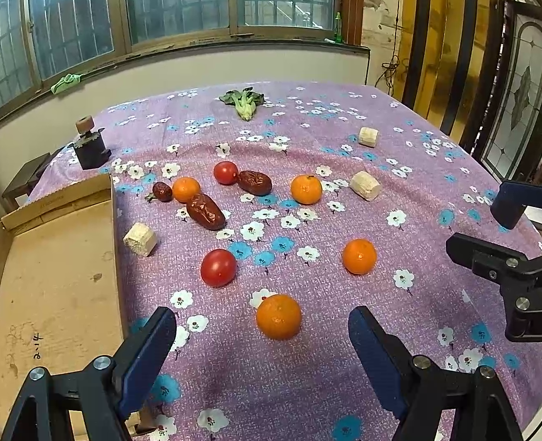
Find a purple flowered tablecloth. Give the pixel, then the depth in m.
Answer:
[316, 383], 0.154 m

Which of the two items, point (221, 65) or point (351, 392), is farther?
point (221, 65)

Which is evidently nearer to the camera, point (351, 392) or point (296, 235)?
point (351, 392)

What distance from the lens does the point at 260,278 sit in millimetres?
222

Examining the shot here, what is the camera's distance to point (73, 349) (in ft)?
0.495

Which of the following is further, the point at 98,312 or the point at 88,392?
the point at 98,312

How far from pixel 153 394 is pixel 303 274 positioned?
16.3 centimetres

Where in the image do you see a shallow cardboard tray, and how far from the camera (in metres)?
(54, 267), 0.210 metres

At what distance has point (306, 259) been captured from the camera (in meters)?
0.238

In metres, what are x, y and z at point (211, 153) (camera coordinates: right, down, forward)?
(-0.088, -0.102, 0.369)

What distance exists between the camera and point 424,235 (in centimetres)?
26.2

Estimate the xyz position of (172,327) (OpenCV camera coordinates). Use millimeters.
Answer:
(-46, 49, 106)

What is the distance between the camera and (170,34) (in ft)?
3.659

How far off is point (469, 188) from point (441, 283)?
0.814 feet

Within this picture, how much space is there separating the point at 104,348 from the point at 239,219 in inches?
7.46

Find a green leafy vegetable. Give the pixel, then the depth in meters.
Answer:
[244, 101], 0.510 meters

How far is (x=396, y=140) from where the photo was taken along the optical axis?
1.465 ft

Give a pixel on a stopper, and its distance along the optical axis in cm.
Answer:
(90,146), 34.8 cm

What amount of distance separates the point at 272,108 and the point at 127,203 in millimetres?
381

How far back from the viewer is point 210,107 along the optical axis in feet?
1.814

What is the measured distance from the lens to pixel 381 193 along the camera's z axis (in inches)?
12.26
